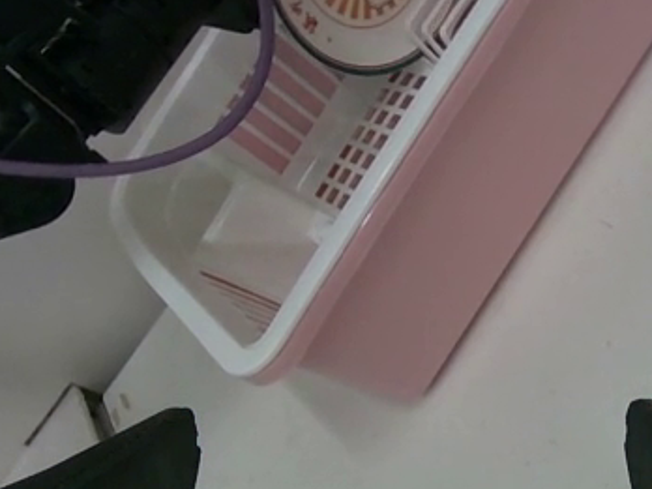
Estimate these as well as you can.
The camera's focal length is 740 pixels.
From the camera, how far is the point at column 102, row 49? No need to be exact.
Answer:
43 centimeters
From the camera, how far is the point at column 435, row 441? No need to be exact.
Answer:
47 centimeters
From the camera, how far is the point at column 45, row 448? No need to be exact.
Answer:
84 centimeters
